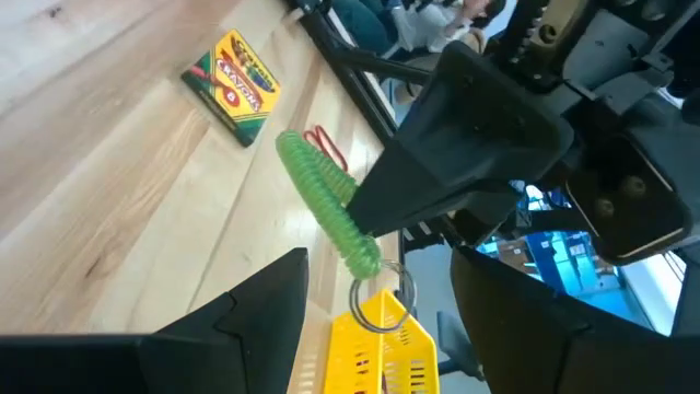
gripper-frame in-plane fingertip move to the green coil at (326, 186): left 0.8 inches, then up 0.6 inches
forward TCP travel left to the yellow basket at (368, 355): 4.3 inches
up/down move to align with the yellow basket at (368, 355) (tool frame): down 5.5 inches
